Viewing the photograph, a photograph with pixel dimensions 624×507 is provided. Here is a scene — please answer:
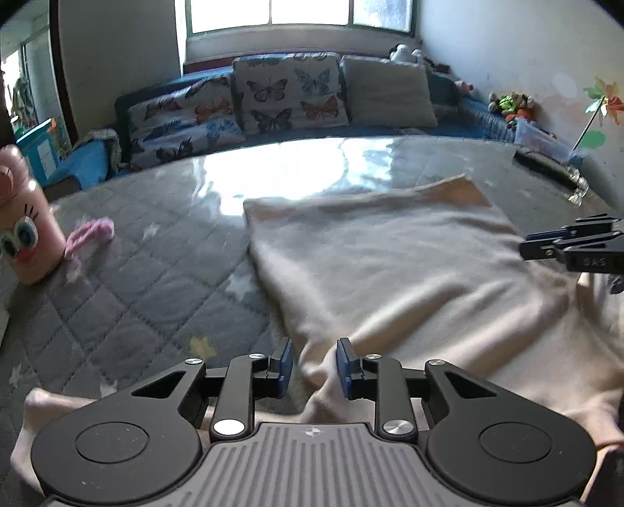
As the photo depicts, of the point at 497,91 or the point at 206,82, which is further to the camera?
the point at 497,91

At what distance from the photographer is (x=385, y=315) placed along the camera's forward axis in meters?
0.20

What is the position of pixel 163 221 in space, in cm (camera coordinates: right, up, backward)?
(-16.2, 5.7, -28.0)

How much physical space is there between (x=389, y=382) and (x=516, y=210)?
360 millimetres

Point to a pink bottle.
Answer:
(23, 226)

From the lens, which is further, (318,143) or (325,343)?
(318,143)

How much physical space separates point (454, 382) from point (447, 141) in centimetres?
54.1

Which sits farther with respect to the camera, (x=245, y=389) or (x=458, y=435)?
(x=245, y=389)

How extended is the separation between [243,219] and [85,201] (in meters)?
0.29

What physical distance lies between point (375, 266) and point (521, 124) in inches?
66.85

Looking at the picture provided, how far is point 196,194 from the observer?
0.32 metres

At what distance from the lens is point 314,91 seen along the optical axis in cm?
139.5

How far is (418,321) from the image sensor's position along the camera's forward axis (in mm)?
194

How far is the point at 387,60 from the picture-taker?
4.572 feet

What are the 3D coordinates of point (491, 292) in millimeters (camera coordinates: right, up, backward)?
(151, -16, -213)

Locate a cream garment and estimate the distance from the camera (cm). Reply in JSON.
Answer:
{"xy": [390, 265], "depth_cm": 23.3}

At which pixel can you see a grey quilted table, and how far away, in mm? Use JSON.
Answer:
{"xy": [129, 304], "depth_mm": 200}

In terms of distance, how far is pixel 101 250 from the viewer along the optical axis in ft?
0.81

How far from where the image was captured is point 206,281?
0.720ft

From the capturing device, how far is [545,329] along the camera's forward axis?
0.18m
